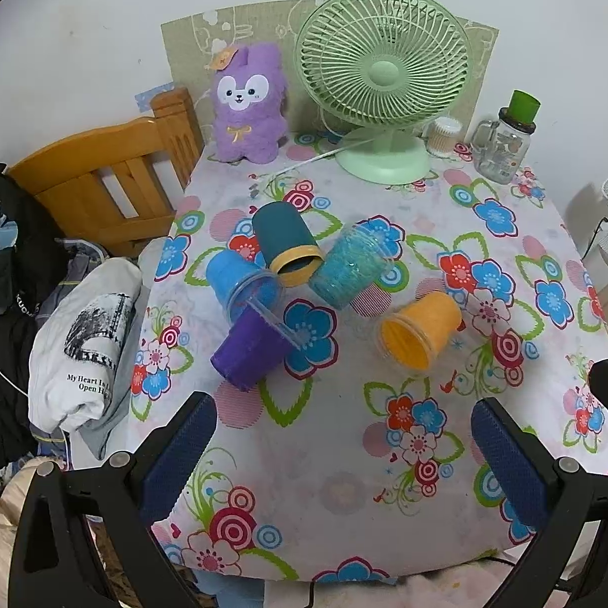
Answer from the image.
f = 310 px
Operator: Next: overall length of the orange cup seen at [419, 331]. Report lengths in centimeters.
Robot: Somewhere around 9.4 centimeters.
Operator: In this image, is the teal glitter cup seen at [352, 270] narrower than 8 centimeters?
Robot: yep
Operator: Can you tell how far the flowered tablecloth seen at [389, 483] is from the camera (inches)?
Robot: Roughly 11.1 inches.
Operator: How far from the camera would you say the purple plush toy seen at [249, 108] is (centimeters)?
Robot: 41.1 centimeters or so.
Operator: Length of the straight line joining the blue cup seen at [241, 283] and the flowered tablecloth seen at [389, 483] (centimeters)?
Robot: Around 25.8 centimeters, point to point.
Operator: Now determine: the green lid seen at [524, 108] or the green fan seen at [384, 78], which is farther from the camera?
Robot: That would be the green lid.
